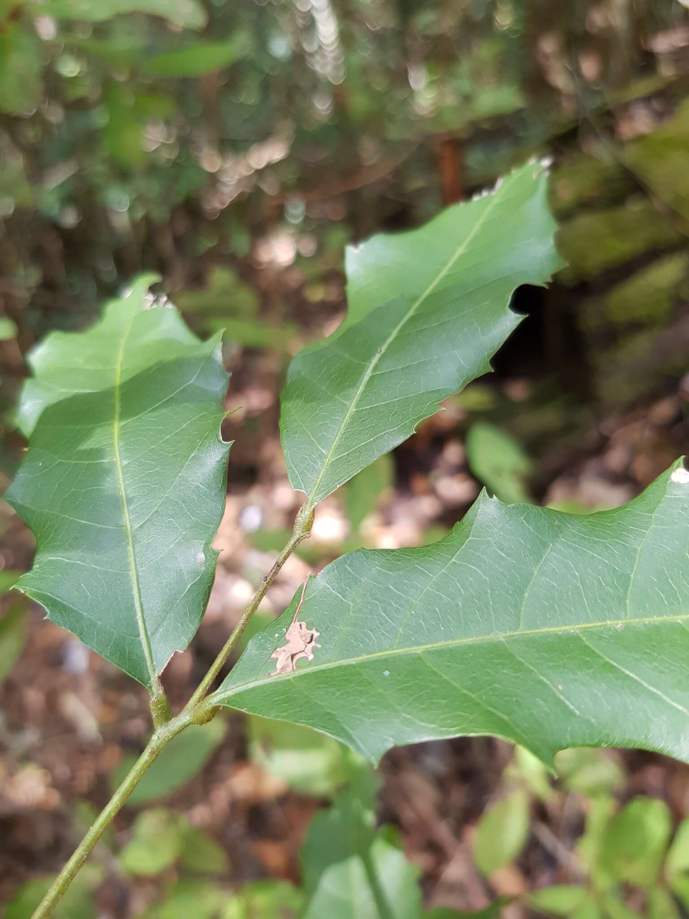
<question>What would the brown dried leaf fragment measure tip to tip? Answer in centimeters.</question>
<answer>Approx. 1.8 cm.</answer>
<question>How long is the leaf midrib at (127, 514), as best you can tell? Answer in centimeters.</question>
<answer>Approx. 7.4 cm.</answer>
<question>gripper aperture needed for the green leaf at (123, 481)? Answer in centimeters.</question>
<answer>Approx. 4.4 cm.</answer>
